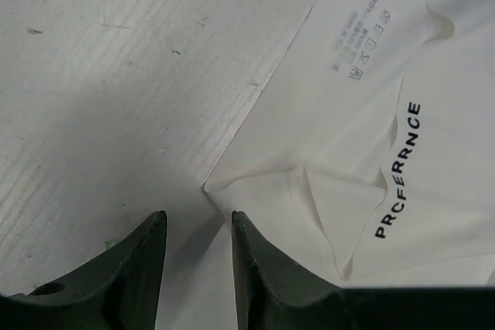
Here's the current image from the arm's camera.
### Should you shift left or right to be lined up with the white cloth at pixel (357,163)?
right

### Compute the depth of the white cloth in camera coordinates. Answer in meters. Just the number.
0.175

